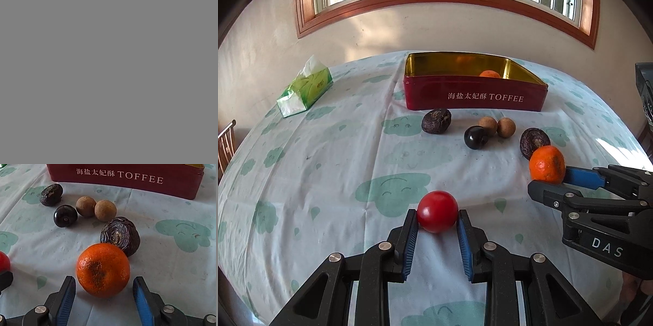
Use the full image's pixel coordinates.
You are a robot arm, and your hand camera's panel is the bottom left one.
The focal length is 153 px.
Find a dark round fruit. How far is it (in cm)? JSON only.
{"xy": [65, 215], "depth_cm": 15.7}
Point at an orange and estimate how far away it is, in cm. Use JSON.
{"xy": [103, 270], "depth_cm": 10.2}
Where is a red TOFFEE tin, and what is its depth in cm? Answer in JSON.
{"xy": [124, 175], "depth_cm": 18.8}
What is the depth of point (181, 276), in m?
0.126
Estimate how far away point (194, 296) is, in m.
0.113
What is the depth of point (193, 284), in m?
0.120
